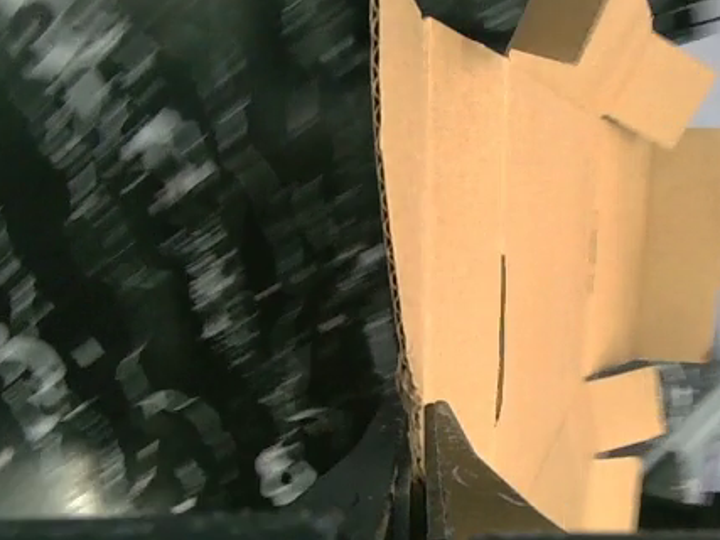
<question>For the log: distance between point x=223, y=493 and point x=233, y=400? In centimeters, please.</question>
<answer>Best guess: 5.0 cm.</answer>
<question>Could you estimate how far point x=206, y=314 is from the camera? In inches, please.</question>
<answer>I'd say 13.8 in.</answer>
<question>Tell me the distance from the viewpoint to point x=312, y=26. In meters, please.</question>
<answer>Somewhere near 0.394 m.</answer>
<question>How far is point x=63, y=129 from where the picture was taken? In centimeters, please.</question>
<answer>The depth is 31.5 cm.</answer>
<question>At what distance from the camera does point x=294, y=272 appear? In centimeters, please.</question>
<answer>Its depth is about 38.2 cm.</answer>
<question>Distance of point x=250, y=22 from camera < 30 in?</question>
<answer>Yes.</answer>
